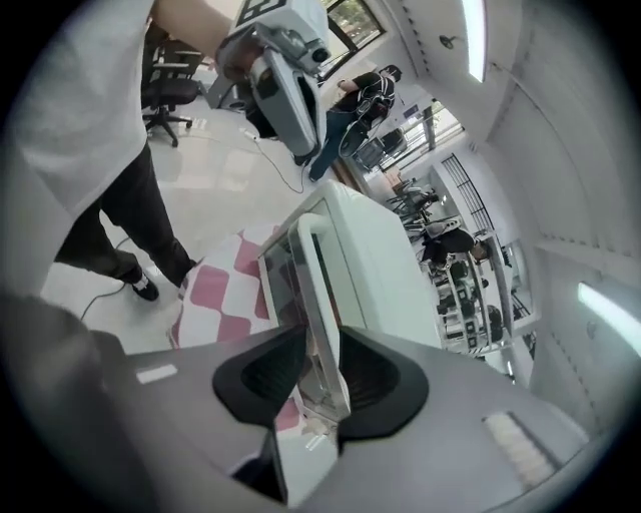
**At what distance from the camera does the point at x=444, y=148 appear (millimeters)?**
3810 millimeters

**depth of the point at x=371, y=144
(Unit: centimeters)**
292.4 centimeters

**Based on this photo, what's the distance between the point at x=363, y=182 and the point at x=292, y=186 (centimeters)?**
179.6 centimeters

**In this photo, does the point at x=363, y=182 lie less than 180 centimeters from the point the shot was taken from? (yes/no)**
no

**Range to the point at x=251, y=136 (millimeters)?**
1510 millimeters

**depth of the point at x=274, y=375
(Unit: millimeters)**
63 millimeters

